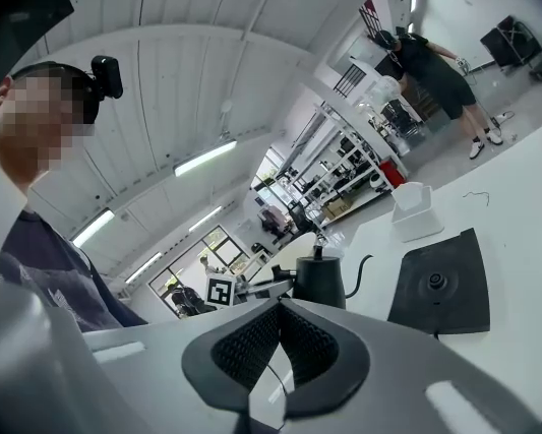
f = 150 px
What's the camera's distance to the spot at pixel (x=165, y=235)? Looking through the camera, the spot at pixel (x=165, y=235) is about 339.7 cm away.
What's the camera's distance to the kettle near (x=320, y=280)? Looking through the camera, the kettle near (x=320, y=280) is about 28.6 cm away.
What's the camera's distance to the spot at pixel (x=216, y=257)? Looking through the camera, the spot at pixel (x=216, y=257) is about 471.8 cm away.
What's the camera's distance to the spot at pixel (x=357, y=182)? Looking through the camera, the spot at pixel (x=357, y=182) is about 294.6 cm away.
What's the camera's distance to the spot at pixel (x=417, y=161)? Looking through the camera, the spot at pixel (x=417, y=161) is about 203.0 cm away.
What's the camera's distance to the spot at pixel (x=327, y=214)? Looking through the camera, the spot at pixel (x=327, y=214) is about 323.9 cm away.
